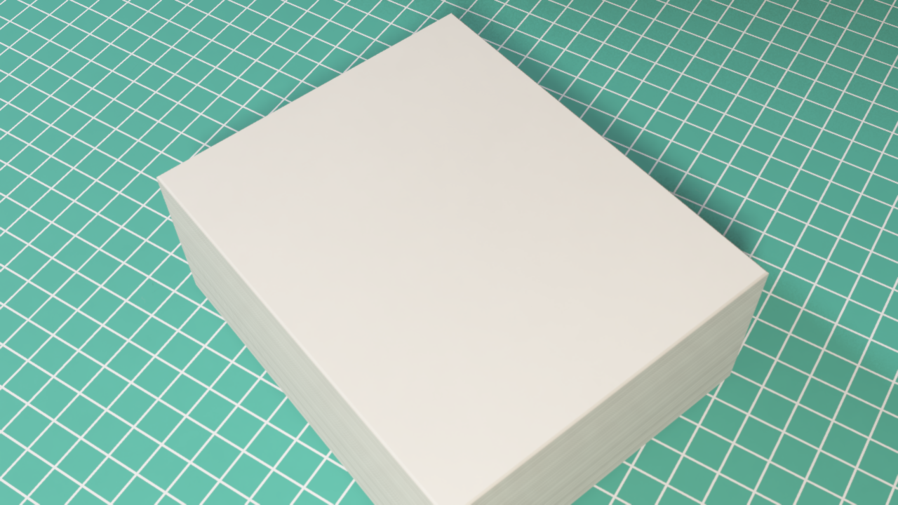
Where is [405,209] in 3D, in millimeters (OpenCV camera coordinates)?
(-15, -15, 361)

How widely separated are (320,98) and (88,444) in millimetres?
151

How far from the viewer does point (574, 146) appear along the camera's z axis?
37.6 centimetres

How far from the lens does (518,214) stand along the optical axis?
14.12 inches

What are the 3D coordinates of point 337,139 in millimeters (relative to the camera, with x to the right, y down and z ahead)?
(-40, -40, 381)

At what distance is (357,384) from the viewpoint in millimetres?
321

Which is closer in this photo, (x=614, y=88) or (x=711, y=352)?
(x=711, y=352)

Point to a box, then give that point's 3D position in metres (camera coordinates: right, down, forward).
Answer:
(461, 277), at (0.004, 0.008, 0.344)

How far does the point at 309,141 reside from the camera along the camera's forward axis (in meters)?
0.380

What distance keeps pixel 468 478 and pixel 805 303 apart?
180 mm

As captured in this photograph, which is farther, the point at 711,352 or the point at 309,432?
the point at 309,432

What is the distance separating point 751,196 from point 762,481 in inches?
5.09

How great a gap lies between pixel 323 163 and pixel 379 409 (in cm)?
9.9

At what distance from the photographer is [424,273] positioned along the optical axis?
1.132 ft

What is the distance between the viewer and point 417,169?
371 mm

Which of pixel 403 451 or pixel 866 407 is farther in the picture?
pixel 866 407

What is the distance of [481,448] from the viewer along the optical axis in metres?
0.308

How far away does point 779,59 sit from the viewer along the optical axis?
495 mm
